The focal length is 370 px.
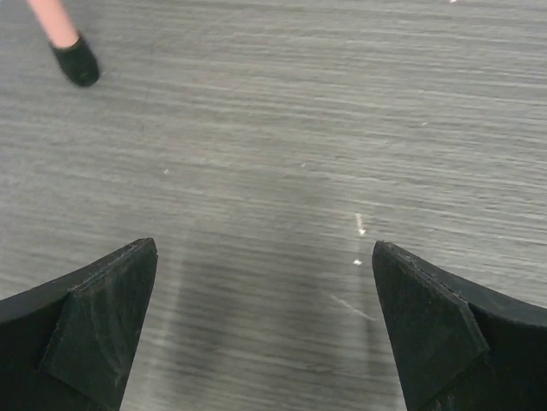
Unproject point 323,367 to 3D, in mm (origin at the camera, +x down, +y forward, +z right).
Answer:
(68, 156, 21)

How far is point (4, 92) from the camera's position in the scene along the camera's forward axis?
0.717 ft

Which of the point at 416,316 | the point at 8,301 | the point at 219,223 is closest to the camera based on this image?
the point at 8,301

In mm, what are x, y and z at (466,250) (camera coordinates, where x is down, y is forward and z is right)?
(20, 167, 86)

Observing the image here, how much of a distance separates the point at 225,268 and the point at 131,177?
0.070m

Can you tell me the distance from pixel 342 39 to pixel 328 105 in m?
0.045

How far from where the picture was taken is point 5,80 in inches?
8.70

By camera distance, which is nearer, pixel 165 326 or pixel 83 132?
pixel 165 326

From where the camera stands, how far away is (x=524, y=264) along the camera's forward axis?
0.534 feet

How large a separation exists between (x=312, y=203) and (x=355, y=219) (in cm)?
2.2

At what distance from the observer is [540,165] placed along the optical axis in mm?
177

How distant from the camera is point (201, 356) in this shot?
0.161 metres

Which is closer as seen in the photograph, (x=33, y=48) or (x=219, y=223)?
(x=219, y=223)

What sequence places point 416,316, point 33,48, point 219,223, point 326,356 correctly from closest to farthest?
point 416,316
point 326,356
point 219,223
point 33,48

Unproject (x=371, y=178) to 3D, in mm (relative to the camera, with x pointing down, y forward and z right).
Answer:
(-13, 182, 47)

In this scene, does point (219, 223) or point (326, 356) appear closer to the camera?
point (326, 356)

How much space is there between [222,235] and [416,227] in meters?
0.091

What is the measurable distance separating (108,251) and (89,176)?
0.143 feet

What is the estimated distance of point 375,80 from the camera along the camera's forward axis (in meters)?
0.200

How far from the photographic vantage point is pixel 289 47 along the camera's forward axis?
0.696ft

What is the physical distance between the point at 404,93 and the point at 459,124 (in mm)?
32

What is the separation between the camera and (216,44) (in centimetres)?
21.7

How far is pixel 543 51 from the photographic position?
0.198 m
